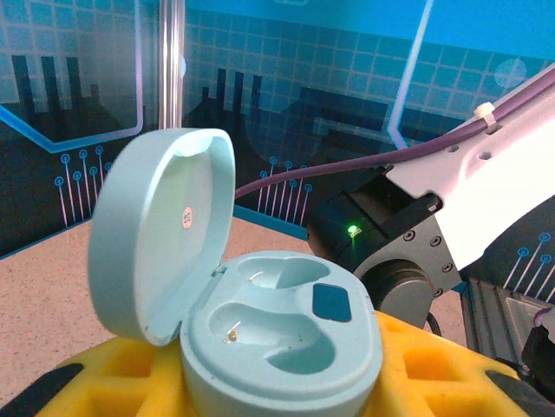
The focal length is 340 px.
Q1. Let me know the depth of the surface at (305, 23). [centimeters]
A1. The depth of the surface at (305, 23) is 63.0 cm.

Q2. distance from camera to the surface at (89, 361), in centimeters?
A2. The z-distance from the camera to the surface at (89, 361) is 6.2 cm.

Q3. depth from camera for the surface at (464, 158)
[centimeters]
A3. Relative to the camera, the surface at (464, 158) sits at a depth of 17.8 cm.

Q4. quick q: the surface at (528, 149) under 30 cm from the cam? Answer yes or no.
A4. Yes

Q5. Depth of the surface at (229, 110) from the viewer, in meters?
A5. The z-distance from the camera to the surface at (229, 110) is 0.756 m.

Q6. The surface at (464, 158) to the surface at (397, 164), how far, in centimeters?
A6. As the crow flies, the surface at (464, 158) to the surface at (397, 164) is 3.9 cm.

